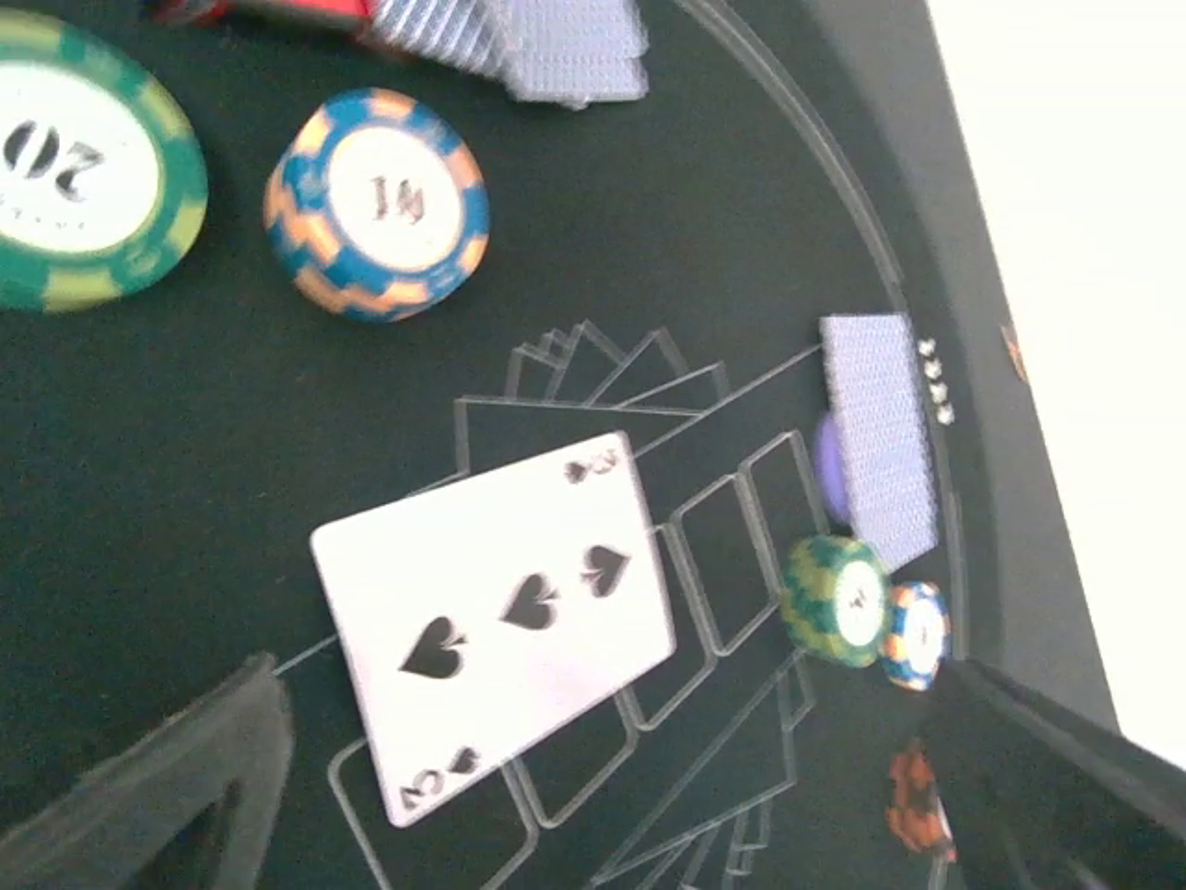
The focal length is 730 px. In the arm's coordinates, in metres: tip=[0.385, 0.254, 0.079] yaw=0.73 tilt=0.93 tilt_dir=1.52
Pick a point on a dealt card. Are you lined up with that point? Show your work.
Dealt card: at (495, 597)
Spot straight below the gripper: (384, 656)
Offset right in the picture: about 0.026 m
Offset up in the picture: about 0.011 m
Picture right, in the arm's axes = (cos(yaw), sin(yaw)) = (cos(0.73), sin(0.73)) = (0.745, 0.667)
Picture up, in the arm's axes = (-sin(yaw), cos(yaw)) = (-0.667, 0.745)
Move = offset right * picture right + offset up * picture up = 0.026 * (0.745, 0.667) + 0.011 * (-0.667, 0.745) = (0.012, 0.026) m
New position = tip + move = (0.385, 0.254) + (0.012, 0.026) = (0.397, 0.280) m
Distance to move = sqrt(0.012^2 + 0.026^2) = 0.029 m
Lined up (within 0.02 m)? 0.029 >= 0.02, so no
